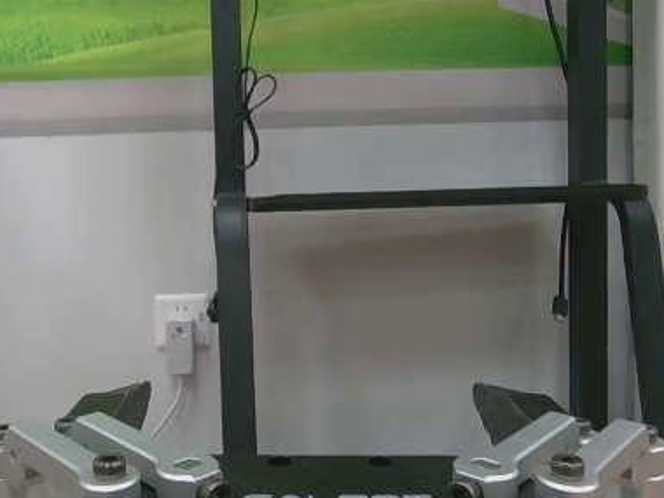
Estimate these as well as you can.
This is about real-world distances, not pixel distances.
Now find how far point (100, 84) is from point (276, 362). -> about 513 mm
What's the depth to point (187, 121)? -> about 1042 mm
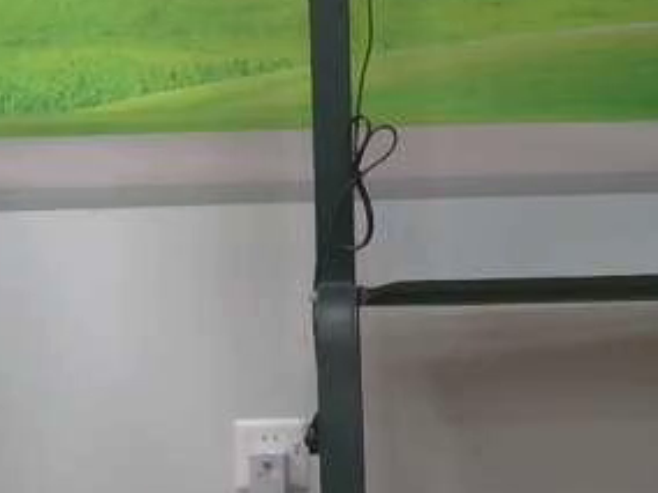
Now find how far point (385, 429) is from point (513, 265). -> about 247 mm
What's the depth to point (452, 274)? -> about 1066 mm
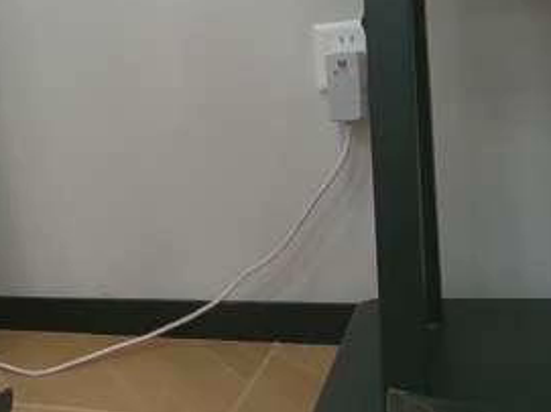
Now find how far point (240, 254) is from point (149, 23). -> about 344 mm
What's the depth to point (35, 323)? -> about 1241 mm
